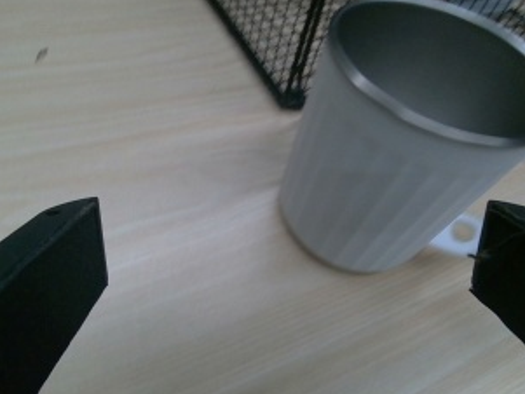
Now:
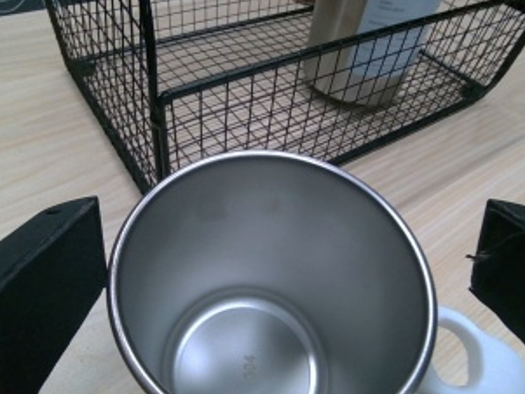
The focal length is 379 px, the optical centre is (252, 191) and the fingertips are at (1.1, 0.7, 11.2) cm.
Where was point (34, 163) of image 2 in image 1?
[165, 40]
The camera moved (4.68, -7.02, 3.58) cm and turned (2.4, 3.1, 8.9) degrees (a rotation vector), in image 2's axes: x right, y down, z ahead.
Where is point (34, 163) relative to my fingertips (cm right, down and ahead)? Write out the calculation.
Same point in image 1: (165, 40)
Lens distortion: small
With the camera's turn undone = (165, 40) rotated by (-2.4, -3.1, -8.9) degrees = (123, 73)
Parallax in y = 73 - 163 = -90 px
Pixels from centre = 73 - 191 = -118 px
Depth = (focal length · move down - pixels from centre · move ahead) / parallax = (379 · (-7.02) - (-118) · 3.58) / (-90) = (-2660.58 - (-422.44)) / (-90) = -2238.14 / (-90) = 24.9 cm
Right of the camera ≈ -14.5 cm
Down from the camera ≈ -1.9 cm
Offset = (right, down, depth) - fingertips = (-14.5, -1.9, 24.9) - (1.1, 0.7, 11.2) = (-15.6, -2.6, 13.7) cm
Between the fingers? no
